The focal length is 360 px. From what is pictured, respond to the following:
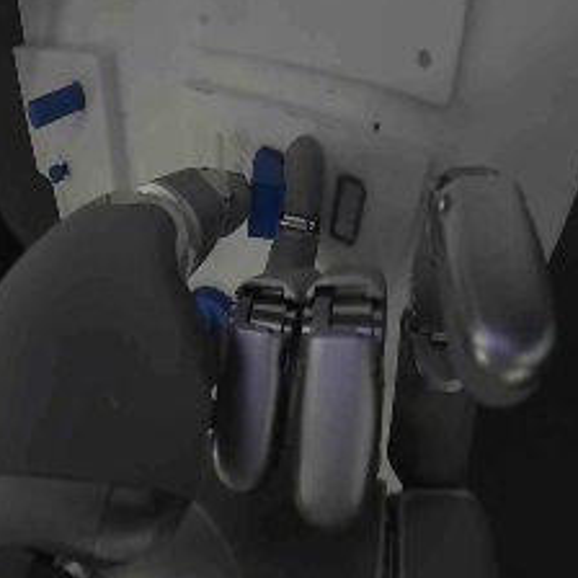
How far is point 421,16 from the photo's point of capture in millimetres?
91

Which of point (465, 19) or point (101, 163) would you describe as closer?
point (465, 19)

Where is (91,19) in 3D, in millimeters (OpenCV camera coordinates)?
(-120, -138, 166)

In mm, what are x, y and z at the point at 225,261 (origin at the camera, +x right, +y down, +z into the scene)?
(-37, -13, 203)

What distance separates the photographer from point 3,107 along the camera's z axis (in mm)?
310

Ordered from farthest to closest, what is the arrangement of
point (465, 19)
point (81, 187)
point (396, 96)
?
point (81, 187), point (396, 96), point (465, 19)

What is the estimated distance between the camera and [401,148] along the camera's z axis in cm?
11.7

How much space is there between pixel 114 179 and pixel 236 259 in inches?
3.87

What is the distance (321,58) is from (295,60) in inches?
0.42

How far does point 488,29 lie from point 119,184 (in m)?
0.22

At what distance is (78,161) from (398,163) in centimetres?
22.8

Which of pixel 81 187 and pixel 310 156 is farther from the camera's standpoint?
pixel 81 187

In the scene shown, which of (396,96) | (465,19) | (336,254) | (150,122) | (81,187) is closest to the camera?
(465,19)

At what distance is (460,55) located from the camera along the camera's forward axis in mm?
97

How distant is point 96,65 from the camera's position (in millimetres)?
167

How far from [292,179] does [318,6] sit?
50mm

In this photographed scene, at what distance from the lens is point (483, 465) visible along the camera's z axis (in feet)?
0.56

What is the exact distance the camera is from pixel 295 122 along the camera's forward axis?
0.13m

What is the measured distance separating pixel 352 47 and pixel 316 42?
14mm

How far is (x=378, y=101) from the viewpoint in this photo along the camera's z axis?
0.12 metres

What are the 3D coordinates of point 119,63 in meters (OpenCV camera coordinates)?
(-0.099, -0.110, 0.173)

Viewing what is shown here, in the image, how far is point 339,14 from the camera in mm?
102

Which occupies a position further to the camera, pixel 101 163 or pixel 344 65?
pixel 101 163
